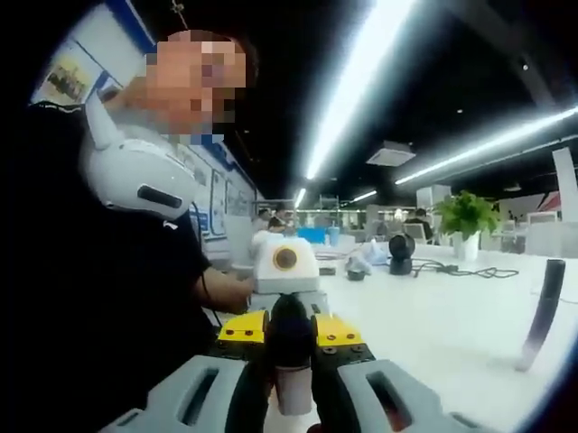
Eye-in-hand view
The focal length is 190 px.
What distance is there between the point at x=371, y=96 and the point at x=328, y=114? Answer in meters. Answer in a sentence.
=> Measured in 3D, the distance from the point at x=371, y=96 to the point at x=328, y=114 is 0.74m.
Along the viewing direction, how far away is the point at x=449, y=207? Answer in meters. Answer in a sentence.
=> Seen from the camera, the point at x=449, y=207 lies at a depth of 0.66m.
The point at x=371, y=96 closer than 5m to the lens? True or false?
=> true
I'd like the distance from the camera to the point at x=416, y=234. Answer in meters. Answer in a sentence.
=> The depth at the point at x=416, y=234 is 2.78m.
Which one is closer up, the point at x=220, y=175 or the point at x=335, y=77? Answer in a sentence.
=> Of the point at x=220, y=175 and the point at x=335, y=77, the one in front from the camera's view is the point at x=335, y=77.
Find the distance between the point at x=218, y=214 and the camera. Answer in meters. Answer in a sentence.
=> Judging by eye, the point at x=218, y=214 is 2.74m from the camera.
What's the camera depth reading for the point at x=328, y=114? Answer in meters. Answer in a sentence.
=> The point at x=328, y=114 appears at a camera distance of 2.59m.
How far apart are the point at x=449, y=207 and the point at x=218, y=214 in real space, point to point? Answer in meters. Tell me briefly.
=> Straight-line distance, the point at x=449, y=207 to the point at x=218, y=214: 2.82m.
